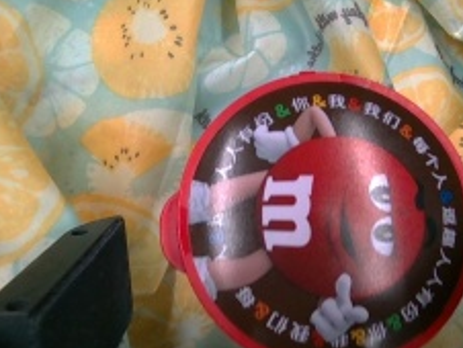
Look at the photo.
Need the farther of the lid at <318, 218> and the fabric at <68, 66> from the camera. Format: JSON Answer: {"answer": "fabric"}
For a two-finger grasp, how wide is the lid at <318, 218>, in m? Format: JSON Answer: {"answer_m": 0.063}
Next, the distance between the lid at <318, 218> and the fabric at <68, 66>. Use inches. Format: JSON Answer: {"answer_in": 4.4}
